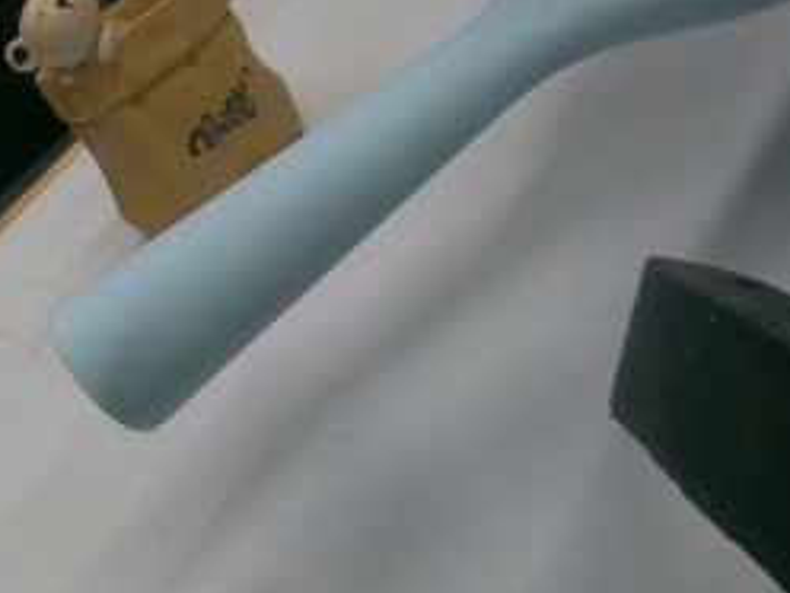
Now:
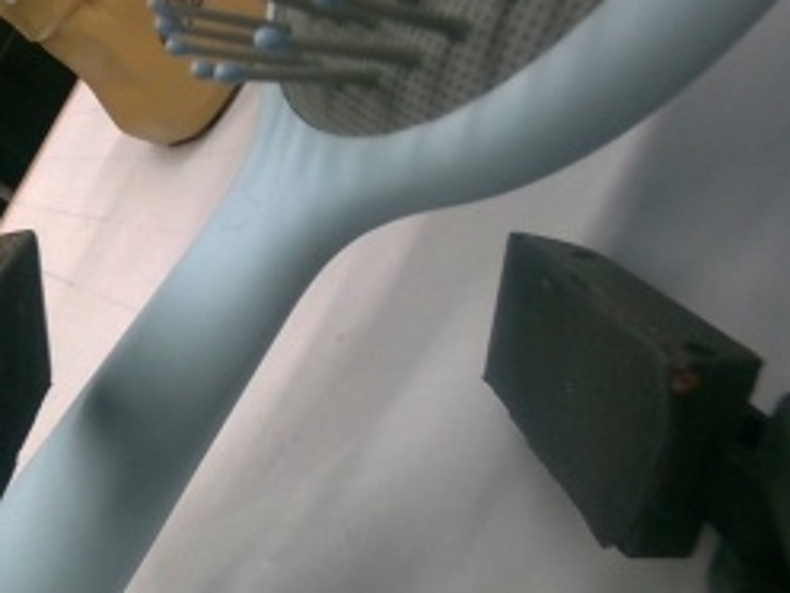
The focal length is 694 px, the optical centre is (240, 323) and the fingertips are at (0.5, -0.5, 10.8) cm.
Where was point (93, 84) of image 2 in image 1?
[110, 172]
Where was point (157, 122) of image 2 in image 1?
[162, 218]
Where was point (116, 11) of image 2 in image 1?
[156, 115]
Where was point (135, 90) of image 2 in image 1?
[150, 185]
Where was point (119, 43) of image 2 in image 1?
[151, 142]
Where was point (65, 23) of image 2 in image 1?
[107, 114]
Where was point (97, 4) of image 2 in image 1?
[142, 105]
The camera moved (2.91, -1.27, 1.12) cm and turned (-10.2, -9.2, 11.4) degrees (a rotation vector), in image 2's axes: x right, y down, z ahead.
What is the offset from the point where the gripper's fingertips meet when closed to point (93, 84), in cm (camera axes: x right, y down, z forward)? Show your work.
In image 1: (110, 172)
Lens distortion: small
Corrected for the turn = (110, 172) rotated by (10.2, 9.2, -11.4) degrees = (178, 60)
Shift in x = 178 - 93 = 85 px
Pixels from centre = 178 - 240 = -62 px
Depth = (focal length * move right - pixels from centre * move ahead) / shift = (694 * 2.91 - (-62) * 1.12) / 85 = (2019.54 - (-69.44)) / 85 = 2088.98 / 85 = 24.6 cm
Right of the camera = (x - centre x) * depth / focal length = (93 - 240) * 24.6 / 694 = -5.2 cm
Down from the camera = (y - centre y) * depth / focal length = (84 - 323) * 24.6 / 694 = -8.5 cm
From the fingertips = (right, down, depth) - fingertips = (-5.2, -8.5, 24.6) - (0.5, -0.5, 10.8) = (-5.7, -8.0, 13.8) cm
Between the fingers? no
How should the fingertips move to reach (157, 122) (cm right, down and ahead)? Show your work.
In image 1: (162, 218)
Lens distortion: small
Corrected for the turn = (162, 218) rotated by (10.2, 9.2, -11.4) degrees = (240, 96)
Shift in x = 240 - 157 = 83 px
Pixels from centre = 240 - 240 = 0 px
Depth = (focal length * move right - pixels from centre * move ahead) / shift = (694 * 2.91 - 0 * 1.12) / 83 = (2019.54 - 0) / 83 = 2019.54 / 83 = 24.3 cm
Right of the camera = (x - centre x) * depth / focal length = (157 - 240) * 24.3 / 694 = -2.9 cm
Down from the camera = (y - centre y) * depth / focal length = (122 - 323) * 24.3 / 694 = -7.0 cm
From the fingertips = (right, down, depth) - fingertips = (-2.9, -7.0, 24.3) - (0.5, -0.5, 10.8) = (-3.4, -6.5, 13.5) cm
Between the fingers? no
